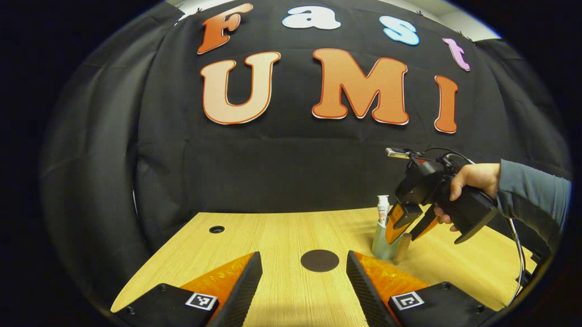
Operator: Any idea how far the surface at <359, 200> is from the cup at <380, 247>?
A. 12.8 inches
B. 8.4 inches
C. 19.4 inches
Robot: A. 12.8 inches
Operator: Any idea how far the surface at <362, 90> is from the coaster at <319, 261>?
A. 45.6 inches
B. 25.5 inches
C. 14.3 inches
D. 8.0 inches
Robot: B. 25.5 inches
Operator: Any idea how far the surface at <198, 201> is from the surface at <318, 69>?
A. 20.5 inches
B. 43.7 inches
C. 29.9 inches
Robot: C. 29.9 inches
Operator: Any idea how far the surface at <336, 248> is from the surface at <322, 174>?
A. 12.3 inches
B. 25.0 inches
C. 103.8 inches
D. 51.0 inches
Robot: A. 12.3 inches
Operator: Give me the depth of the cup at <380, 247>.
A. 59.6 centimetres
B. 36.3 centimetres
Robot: B. 36.3 centimetres
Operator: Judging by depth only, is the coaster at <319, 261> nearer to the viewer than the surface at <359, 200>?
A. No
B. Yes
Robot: B. Yes
